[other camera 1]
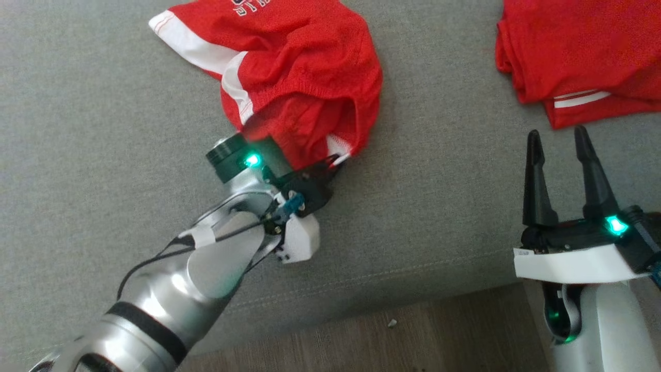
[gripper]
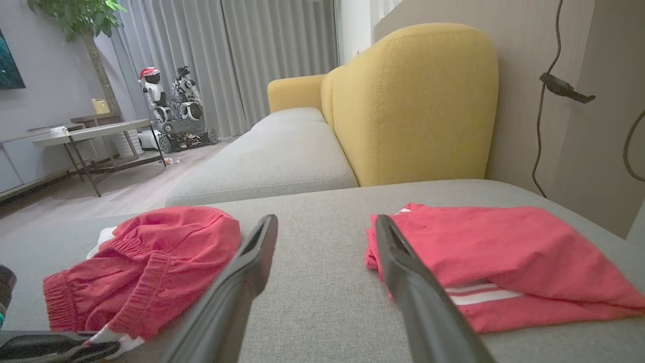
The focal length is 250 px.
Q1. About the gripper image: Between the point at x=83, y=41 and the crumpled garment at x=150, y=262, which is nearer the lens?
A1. That's the crumpled garment at x=150, y=262.

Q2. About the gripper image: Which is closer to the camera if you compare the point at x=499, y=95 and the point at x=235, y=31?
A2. Going with the point at x=499, y=95.

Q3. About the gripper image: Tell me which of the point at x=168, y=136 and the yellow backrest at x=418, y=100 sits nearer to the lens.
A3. Pretty sure it's the yellow backrest at x=418, y=100.

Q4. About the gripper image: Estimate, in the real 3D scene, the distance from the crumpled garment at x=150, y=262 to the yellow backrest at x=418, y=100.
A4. 22.2 inches or so.

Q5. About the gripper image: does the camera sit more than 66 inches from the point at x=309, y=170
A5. nope

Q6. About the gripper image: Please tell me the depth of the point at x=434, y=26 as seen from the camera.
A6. The depth is 21.1 inches.

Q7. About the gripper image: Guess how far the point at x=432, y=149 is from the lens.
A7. Close to 23.4 inches.

